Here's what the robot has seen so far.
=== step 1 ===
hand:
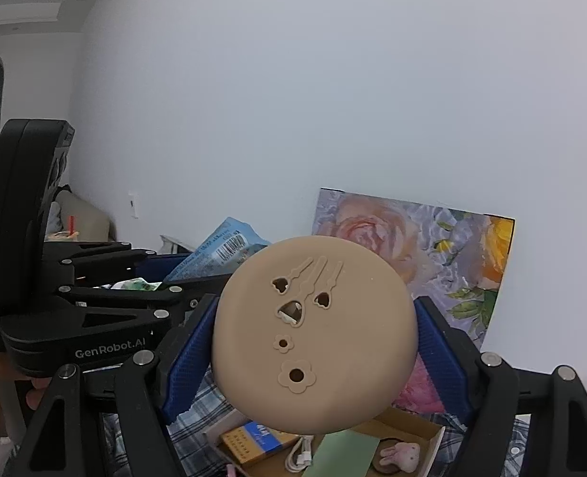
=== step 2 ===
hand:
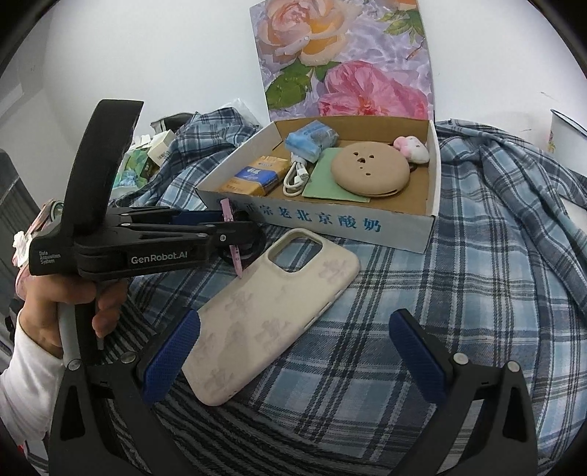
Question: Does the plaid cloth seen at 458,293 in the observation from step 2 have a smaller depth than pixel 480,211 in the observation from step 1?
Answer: yep

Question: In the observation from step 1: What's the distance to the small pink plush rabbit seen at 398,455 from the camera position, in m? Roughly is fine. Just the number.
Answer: 0.26

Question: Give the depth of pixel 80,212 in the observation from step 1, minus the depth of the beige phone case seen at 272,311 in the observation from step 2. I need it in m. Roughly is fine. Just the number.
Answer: 1.37

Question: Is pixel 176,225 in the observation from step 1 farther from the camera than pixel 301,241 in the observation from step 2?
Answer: yep

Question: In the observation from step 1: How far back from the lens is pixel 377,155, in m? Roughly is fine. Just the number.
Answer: 0.41

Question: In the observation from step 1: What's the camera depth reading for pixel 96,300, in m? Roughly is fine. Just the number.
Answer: 0.12

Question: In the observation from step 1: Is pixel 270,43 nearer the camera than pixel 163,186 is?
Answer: yep

